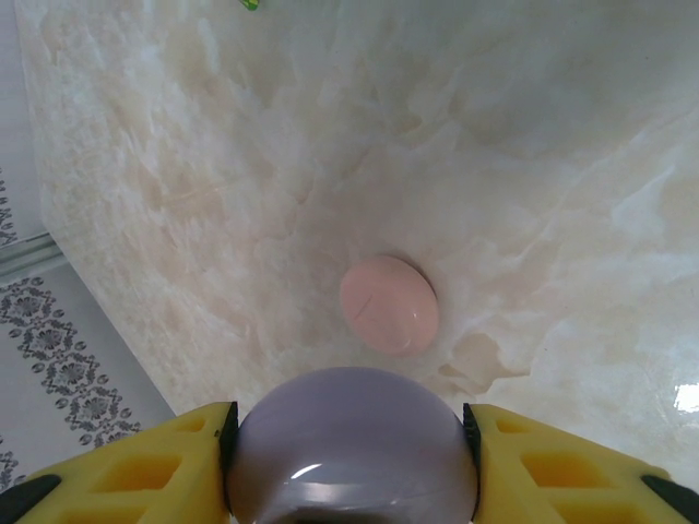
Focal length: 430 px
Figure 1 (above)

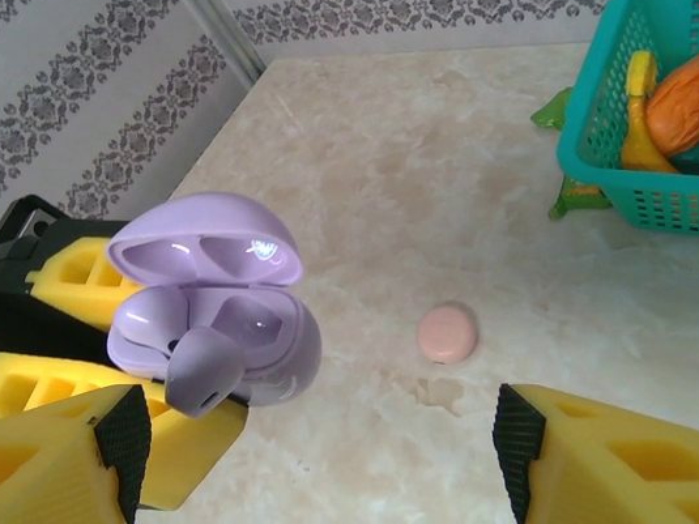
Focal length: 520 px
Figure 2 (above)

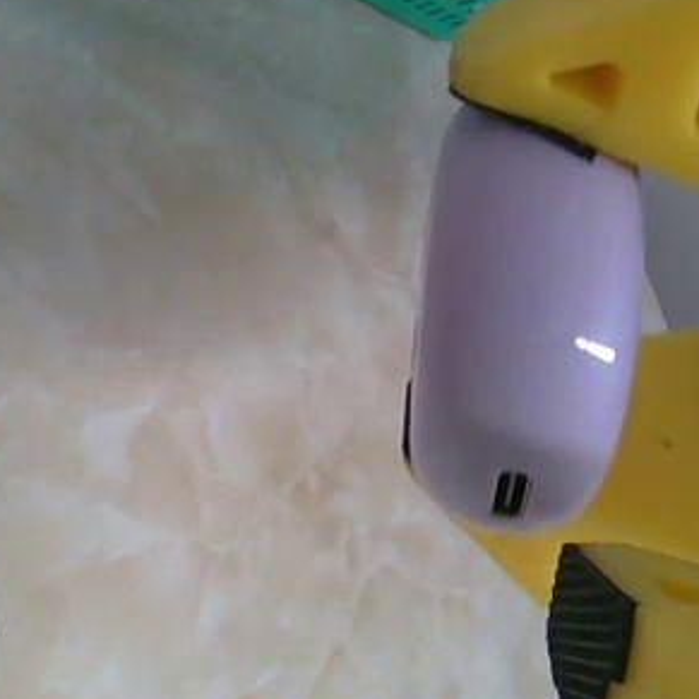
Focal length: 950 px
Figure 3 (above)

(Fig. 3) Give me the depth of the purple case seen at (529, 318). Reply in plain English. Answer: Its depth is about 8.5 cm.
